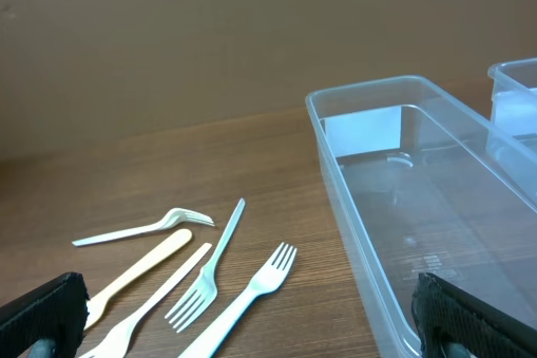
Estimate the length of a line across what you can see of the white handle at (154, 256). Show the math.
Physical span ~ 10.4 cm
Edge pixels: (101, 297), (189, 231)
Span in pixels = sqrt((189 - 101)**2 + (297 - 231)**2) = 110 px
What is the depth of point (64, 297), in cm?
8.5
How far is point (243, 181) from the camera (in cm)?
44.5
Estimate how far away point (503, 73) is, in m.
0.359
